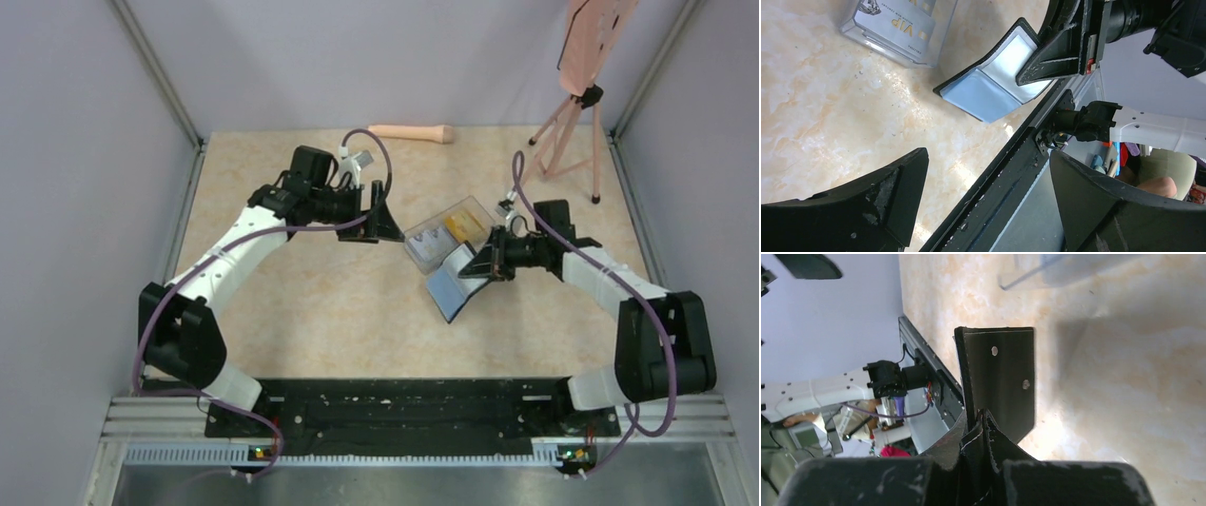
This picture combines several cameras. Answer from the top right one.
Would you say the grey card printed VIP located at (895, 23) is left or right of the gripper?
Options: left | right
left
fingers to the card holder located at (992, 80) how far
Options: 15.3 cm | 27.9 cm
15.3 cm
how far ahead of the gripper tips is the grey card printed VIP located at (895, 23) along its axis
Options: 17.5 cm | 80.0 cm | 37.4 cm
17.5 cm
